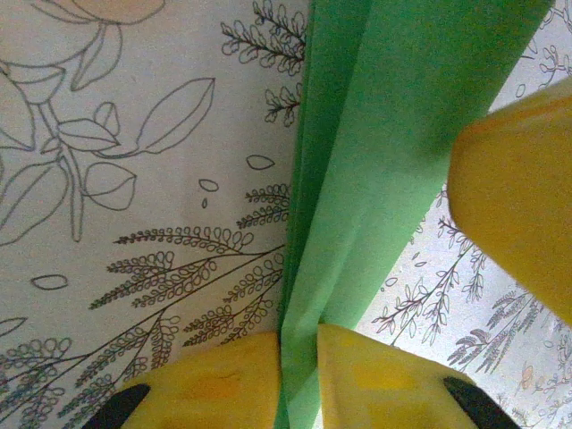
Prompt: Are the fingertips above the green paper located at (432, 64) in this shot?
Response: no

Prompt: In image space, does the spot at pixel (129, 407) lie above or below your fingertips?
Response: below

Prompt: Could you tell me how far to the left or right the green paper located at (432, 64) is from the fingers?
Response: right by 34 millimetres

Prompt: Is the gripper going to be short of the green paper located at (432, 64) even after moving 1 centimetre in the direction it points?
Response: yes

